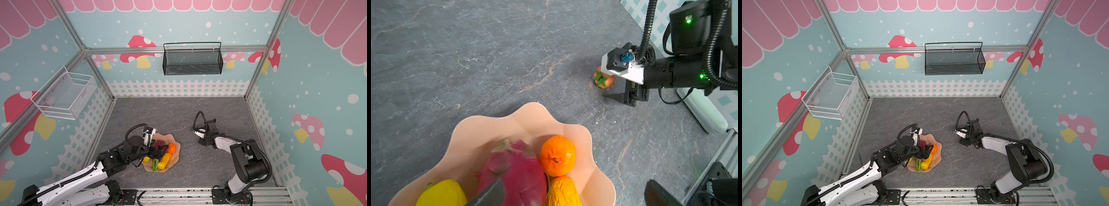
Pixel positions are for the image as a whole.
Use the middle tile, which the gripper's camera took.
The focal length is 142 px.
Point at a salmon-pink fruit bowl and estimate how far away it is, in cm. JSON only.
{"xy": [522, 108], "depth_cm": 22.9}
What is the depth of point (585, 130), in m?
0.242
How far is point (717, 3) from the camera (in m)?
0.177
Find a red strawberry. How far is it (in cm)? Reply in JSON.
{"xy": [604, 80], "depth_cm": 35.6}
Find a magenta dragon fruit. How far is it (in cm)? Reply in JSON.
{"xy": [513, 172], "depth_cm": 16.2}
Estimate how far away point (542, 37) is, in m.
0.407
